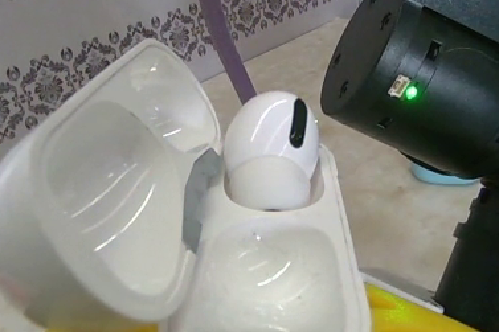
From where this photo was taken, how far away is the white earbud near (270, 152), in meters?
The white earbud near (270, 152) sits 0.077 m from the camera.
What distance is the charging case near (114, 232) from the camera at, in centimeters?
The charging case near (114, 232) sits 5.8 cm from the camera.
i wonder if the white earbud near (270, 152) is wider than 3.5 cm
No
